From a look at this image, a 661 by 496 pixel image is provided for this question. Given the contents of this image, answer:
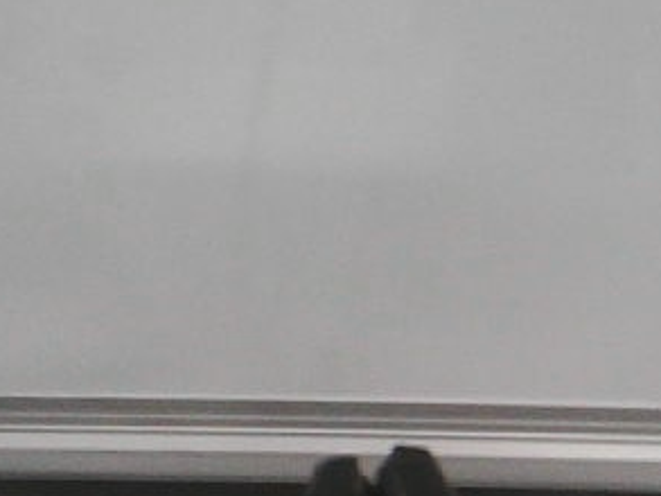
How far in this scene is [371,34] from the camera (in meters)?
0.194

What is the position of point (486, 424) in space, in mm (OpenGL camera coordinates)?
(32, -37, -228)

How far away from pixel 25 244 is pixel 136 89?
4.2 centimetres

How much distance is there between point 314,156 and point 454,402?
61mm

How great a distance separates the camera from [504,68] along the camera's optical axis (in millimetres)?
195

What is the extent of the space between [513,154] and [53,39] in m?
0.085

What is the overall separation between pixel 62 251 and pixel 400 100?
7.4cm

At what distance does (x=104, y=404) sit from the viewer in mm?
246

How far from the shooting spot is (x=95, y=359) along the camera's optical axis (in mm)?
238

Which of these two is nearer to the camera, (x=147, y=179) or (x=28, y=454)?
(x=147, y=179)

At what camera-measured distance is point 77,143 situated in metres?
0.207

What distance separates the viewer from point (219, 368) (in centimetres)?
23.7

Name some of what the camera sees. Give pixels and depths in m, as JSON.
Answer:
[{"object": "rail", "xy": [373, 429], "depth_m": 0.228}]

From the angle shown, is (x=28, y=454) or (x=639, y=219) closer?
(x=639, y=219)

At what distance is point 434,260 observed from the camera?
0.716ft

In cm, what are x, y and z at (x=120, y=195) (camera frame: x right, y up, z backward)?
(-4.0, 1.0, -21.3)

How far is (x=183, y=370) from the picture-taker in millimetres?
238

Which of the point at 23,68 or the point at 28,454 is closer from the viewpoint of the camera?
the point at 23,68
